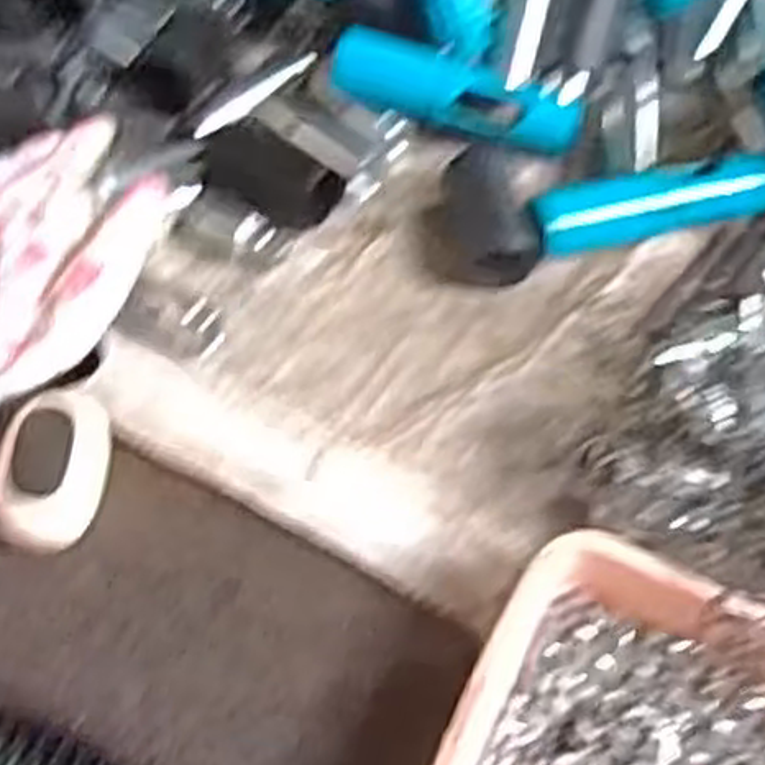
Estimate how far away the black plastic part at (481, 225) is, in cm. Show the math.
Opposite edges: (461, 151), (514, 285)
Physical size ≈ 6.8 cm
Apparent size = sqrt((514 - 461)^2 + (285 - 151)^2) = 144 px
Focal length ≈ 1200 px
Depth = focal length * physical size / apparent size = 1200 * 6.8 / 144 = 56.7 cm
